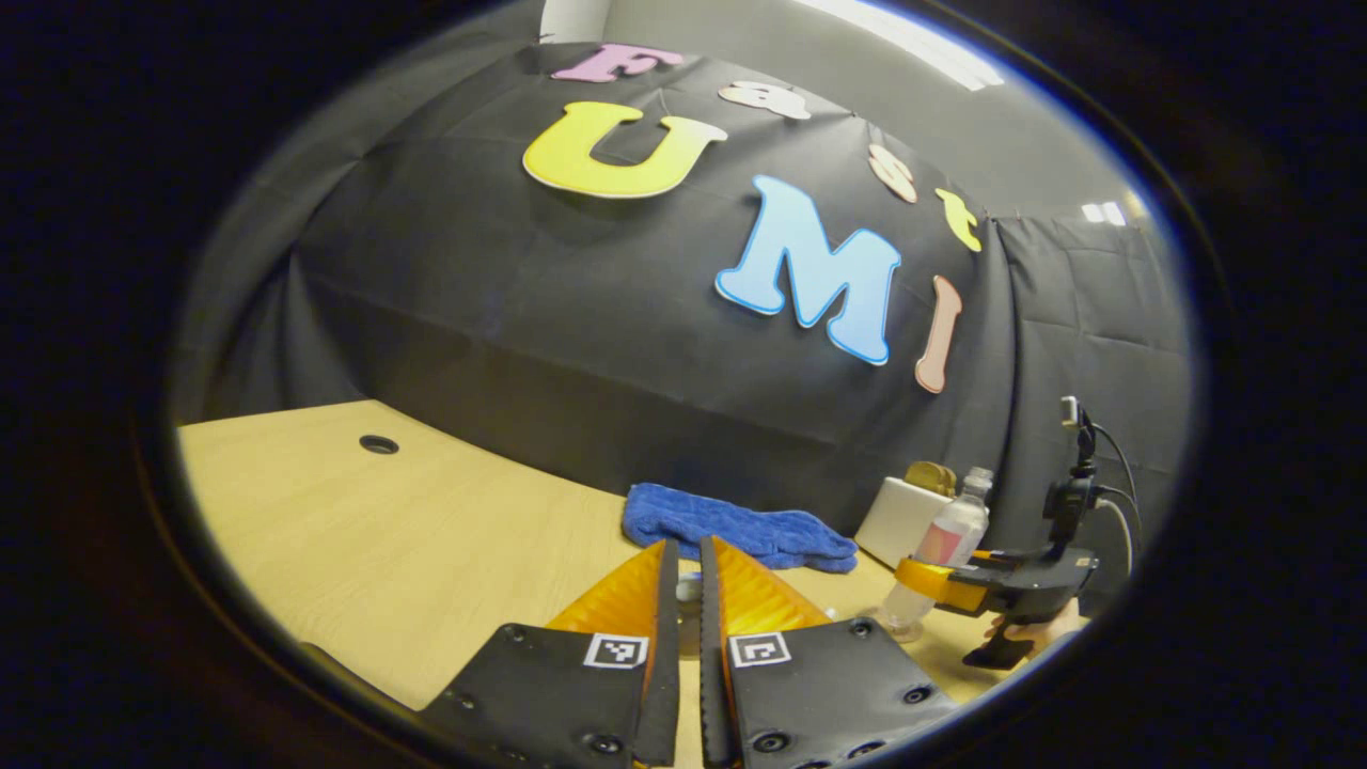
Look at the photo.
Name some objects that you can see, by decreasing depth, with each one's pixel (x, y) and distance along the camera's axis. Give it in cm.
1. pink letter: [929, 371], 63.3 cm
2. blue letter: [788, 224], 55.9 cm
3. white box: [900, 515], 49.9 cm
4. brown object: [939, 479], 46.9 cm
5. yellow letter: [560, 157], 43.8 cm
6. blue towel: [654, 513], 40.9 cm

